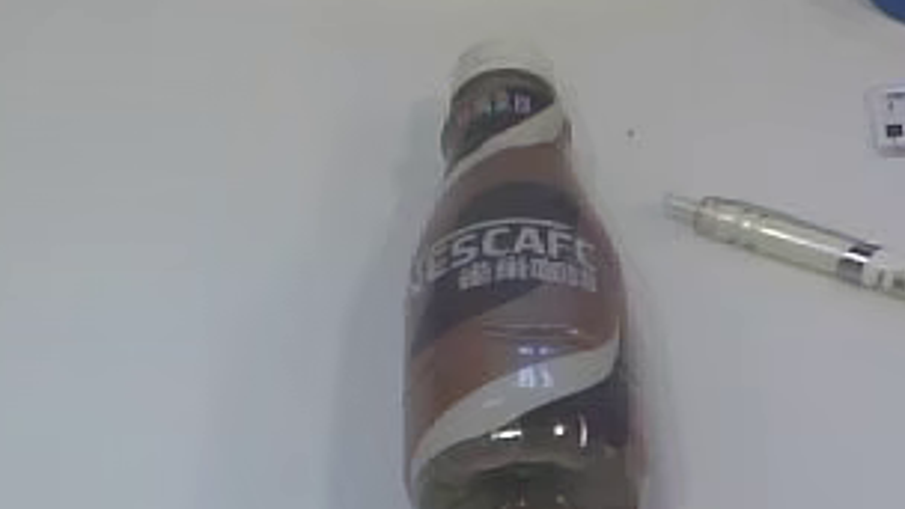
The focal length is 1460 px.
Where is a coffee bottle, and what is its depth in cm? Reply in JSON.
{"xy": [522, 415], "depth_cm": 32.8}
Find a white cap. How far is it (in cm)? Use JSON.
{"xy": [495, 52], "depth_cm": 43.5}
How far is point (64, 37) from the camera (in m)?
0.51
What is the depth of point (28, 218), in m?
0.46
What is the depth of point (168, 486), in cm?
39.4
